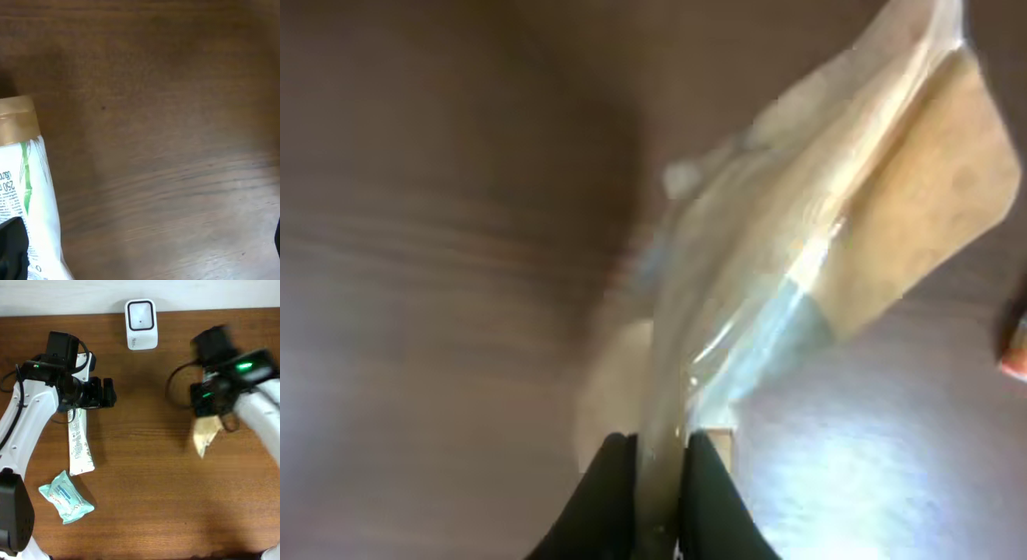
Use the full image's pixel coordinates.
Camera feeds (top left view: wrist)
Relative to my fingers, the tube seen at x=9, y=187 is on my left.
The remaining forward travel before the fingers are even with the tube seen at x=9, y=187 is 4.8cm.
